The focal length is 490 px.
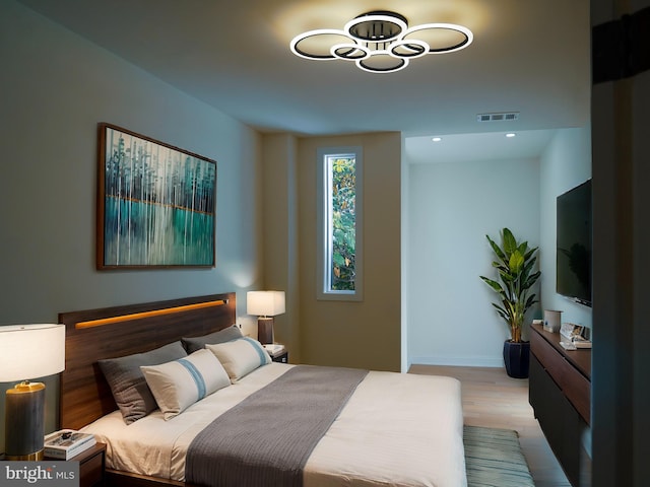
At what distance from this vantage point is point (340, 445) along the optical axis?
2295 mm

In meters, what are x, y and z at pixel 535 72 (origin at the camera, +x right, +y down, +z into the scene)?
(1.39, -1.13, 3.22)

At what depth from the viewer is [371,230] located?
4.91 meters

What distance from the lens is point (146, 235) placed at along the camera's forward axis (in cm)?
323

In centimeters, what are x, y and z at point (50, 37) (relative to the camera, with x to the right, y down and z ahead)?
(-143, -107, 253)

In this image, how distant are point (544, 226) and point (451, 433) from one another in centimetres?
420

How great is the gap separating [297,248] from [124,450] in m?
3.00

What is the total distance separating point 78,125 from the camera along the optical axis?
2711 mm

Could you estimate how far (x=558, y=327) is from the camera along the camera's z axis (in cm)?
396

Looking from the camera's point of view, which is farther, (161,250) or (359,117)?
(359,117)

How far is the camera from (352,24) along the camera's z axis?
2414 mm

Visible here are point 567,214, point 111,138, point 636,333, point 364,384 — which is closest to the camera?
point 636,333

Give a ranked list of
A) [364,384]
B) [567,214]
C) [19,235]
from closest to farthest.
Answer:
1. [19,235]
2. [364,384]
3. [567,214]

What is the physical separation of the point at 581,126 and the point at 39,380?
4.52 m

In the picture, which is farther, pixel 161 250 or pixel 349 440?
pixel 161 250

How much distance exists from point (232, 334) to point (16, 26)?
2480 millimetres

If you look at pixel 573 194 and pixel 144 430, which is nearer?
pixel 144 430

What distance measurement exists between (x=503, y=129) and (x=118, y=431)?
4.07 metres

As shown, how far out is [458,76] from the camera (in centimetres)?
331

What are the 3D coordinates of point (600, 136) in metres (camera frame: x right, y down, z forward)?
(0.27, -0.10, 0.47)

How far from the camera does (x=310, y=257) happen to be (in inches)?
203

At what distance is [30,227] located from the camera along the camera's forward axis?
2.41m

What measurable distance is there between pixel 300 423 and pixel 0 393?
1426mm
